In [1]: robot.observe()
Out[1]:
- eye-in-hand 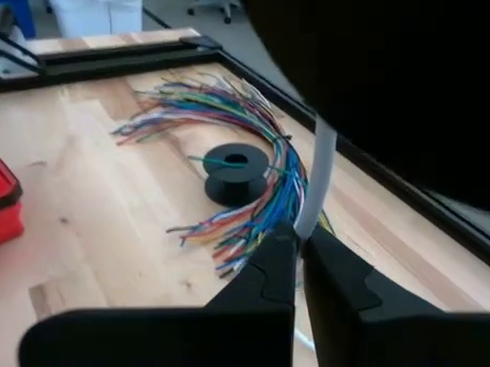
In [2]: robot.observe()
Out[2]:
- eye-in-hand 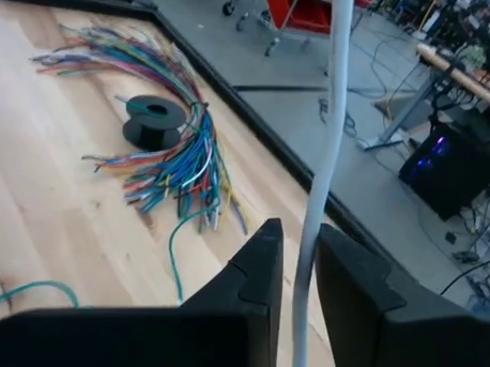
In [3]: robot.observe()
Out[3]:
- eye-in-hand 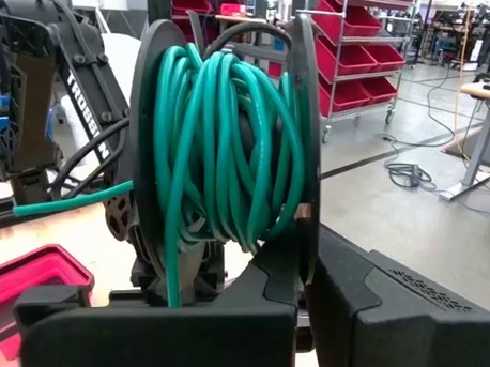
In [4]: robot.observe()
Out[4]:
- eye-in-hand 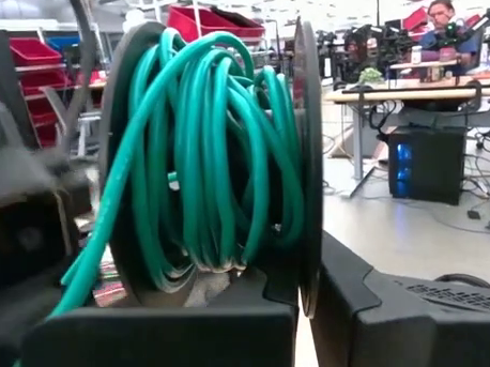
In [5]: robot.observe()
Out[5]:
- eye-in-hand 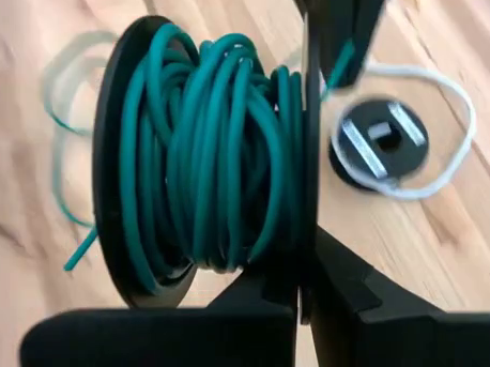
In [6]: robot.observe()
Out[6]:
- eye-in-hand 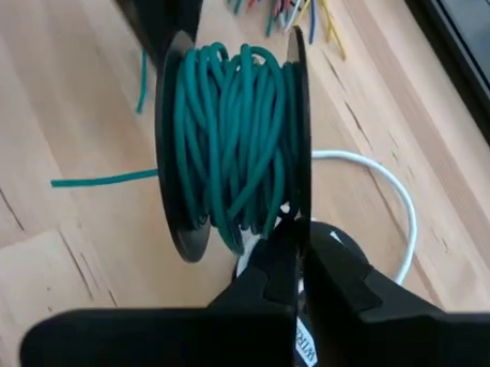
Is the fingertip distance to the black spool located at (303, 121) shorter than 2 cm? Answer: no
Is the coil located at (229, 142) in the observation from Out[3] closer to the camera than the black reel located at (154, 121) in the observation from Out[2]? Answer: yes
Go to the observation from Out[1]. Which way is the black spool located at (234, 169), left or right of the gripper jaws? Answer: left
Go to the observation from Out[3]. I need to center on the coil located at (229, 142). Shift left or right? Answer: left
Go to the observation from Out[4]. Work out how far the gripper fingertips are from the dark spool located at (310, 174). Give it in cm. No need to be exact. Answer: 3
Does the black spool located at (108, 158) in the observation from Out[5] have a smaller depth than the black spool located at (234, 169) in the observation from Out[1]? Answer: yes
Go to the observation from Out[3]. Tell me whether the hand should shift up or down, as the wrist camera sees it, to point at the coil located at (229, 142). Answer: up
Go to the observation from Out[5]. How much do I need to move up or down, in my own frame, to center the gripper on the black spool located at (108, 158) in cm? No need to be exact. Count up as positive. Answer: 3
